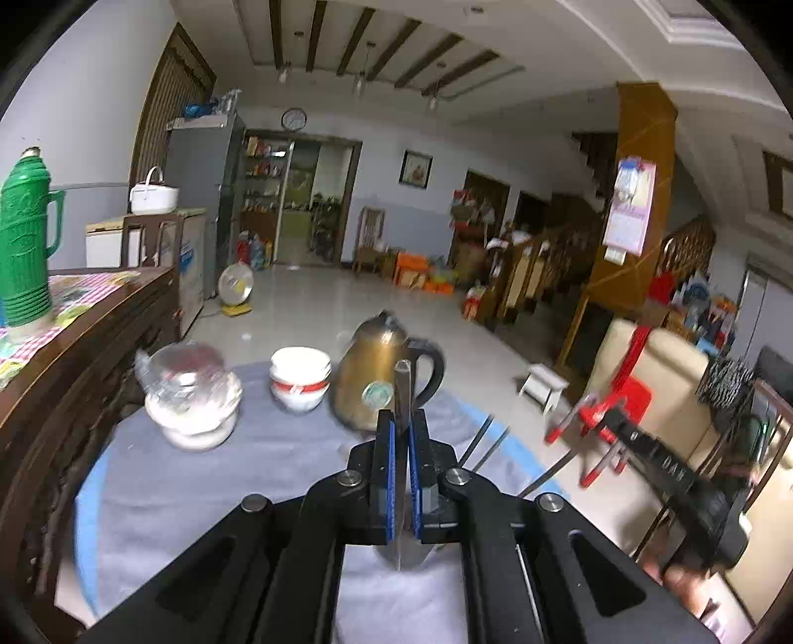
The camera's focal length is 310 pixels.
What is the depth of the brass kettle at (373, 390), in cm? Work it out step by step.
True size: about 21.2 cm
Edges: (348, 425), (413, 337)
Apparent size = sqrt((413 - 348)^2 + (425 - 337)^2) = 109 px
Depth = focal length * true size / apparent size = 310 * 21.2 / 109 = 60.3 cm
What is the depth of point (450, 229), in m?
4.89
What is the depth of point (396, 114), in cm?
376.5
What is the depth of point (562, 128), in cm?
303.7
